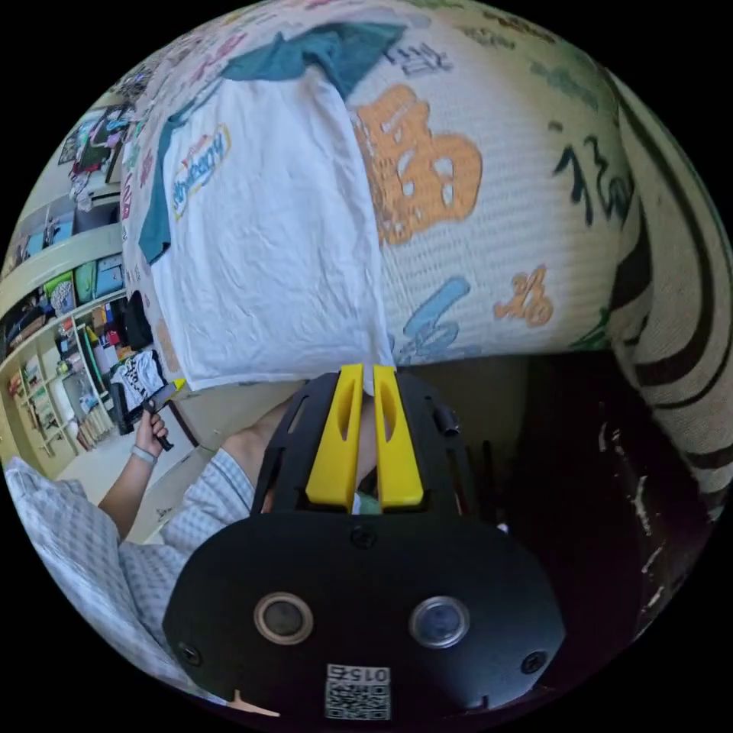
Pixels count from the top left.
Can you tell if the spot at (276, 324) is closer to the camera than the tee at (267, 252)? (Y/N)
N.
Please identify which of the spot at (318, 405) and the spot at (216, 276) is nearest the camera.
The spot at (318, 405) is nearer.
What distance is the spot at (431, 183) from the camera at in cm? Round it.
It's roughly 12 centimeters from the lens.
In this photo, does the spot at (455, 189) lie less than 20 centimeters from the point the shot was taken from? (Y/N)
Y.
